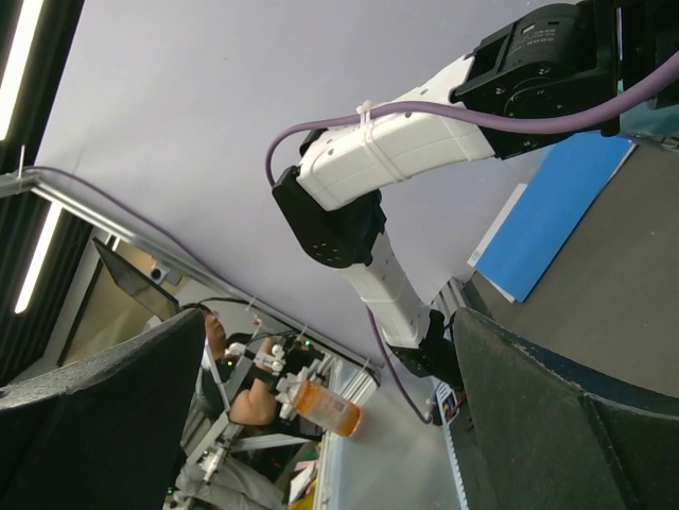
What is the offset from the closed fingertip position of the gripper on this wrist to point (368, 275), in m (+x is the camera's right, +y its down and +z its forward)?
(0.038, 0.000, 0.342)

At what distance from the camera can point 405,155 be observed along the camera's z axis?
12.79 inches

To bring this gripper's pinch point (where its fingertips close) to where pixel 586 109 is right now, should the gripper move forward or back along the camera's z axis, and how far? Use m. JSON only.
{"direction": "forward", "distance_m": 0.075}

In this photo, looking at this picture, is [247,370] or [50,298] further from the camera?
[50,298]

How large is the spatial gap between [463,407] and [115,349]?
0.614 metres

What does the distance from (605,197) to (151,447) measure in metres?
0.652

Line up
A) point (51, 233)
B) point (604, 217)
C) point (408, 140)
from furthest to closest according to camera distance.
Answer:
point (51, 233) > point (604, 217) > point (408, 140)

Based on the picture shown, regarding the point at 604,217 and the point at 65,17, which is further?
the point at 65,17

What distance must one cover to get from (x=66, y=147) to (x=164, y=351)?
3.297 ft

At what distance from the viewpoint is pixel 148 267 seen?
99.1 cm

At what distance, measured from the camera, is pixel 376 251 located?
0.478m

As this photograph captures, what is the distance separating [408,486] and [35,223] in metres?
3.578

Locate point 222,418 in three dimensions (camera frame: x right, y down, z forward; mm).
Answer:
(-219, 298, 774)

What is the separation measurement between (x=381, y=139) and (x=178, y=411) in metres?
0.256

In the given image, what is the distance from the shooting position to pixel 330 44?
2.602 feet

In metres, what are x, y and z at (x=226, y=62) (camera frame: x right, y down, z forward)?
(-0.224, -0.389, 0.819)

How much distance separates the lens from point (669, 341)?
38.8 centimetres

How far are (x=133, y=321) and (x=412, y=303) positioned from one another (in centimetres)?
429.7

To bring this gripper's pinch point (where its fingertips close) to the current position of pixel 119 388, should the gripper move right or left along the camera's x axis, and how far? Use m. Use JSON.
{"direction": "left", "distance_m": 0.043}

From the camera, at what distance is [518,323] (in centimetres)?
62.1

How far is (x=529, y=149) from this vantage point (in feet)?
0.884

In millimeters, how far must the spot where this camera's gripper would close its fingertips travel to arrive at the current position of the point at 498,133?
190

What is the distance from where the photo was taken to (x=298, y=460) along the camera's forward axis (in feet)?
10.382

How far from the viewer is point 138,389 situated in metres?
0.097

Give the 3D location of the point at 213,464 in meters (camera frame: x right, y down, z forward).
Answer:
(-0.797, 1.307, 2.617)

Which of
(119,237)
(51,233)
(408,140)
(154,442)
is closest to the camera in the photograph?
(154,442)

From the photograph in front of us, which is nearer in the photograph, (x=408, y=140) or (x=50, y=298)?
(x=408, y=140)
